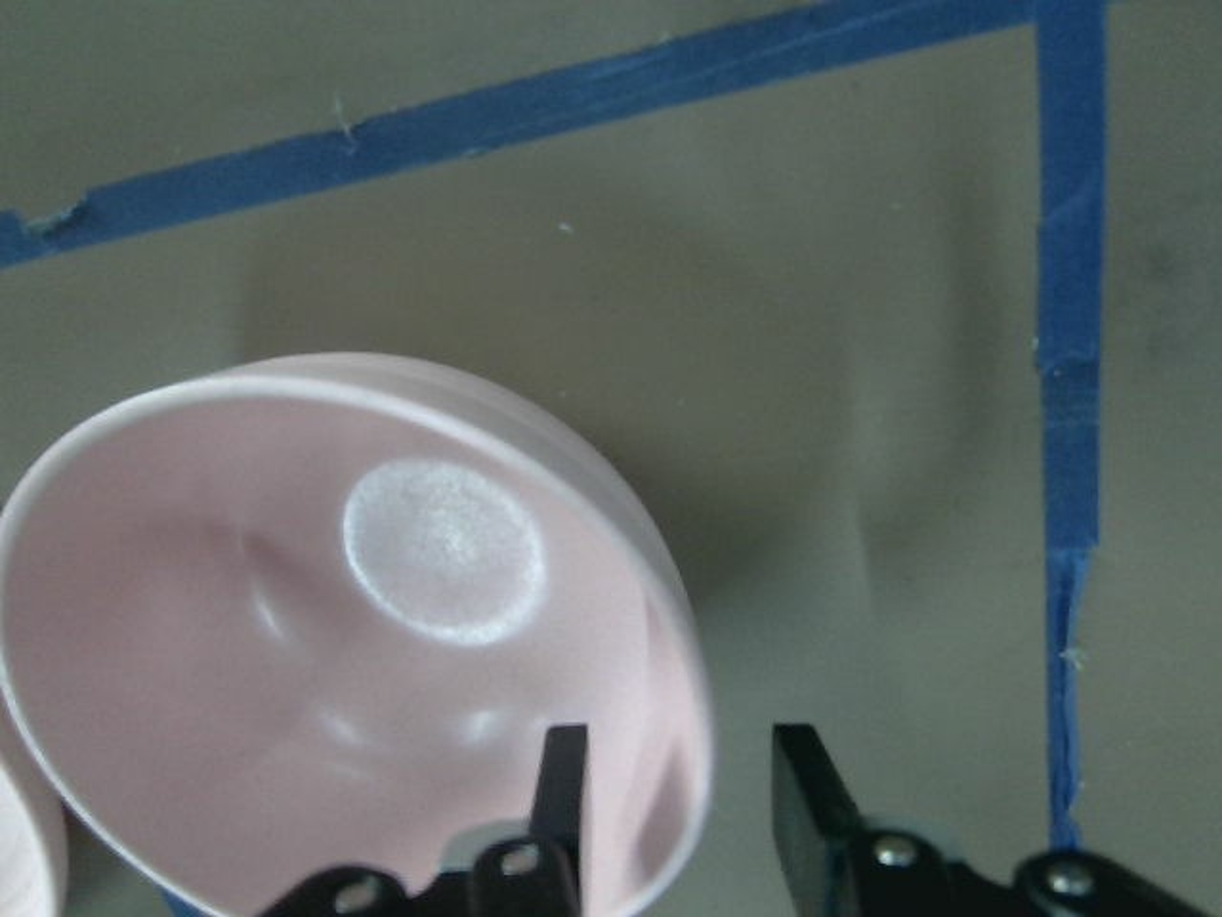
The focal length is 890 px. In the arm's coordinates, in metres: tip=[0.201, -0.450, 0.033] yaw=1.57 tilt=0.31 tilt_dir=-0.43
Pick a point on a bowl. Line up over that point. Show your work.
Bowl: at (312, 591)
Going straight down, the gripper lands at: (681, 781)
Offset right in the image ≈ -0.086 m
Offset up in the image ≈ 0.014 m
Image right, in the arm's axes = (cos(yaw), sin(yaw)) = (cos(1.57), sin(1.57)) = (0.001, 1.000)
Image up, in the arm's axes = (-sin(yaw), cos(yaw)) = (-1.000, 0.001)
Move = offset right · image right + offset up · image up = -0.086 · (0.001, 1.000) + 0.014 · (-1.000, 0.001) = (-0.014, -0.086) m
New position = tip + move = (0.201, -0.450) + (-0.014, -0.086) = (0.187, -0.536) m
Length of the move = √((-0.014)² + (-0.086)²) = 0.087 m
Lined up already (within 0.02 m)? 0.087 ≥ 0.02, so no
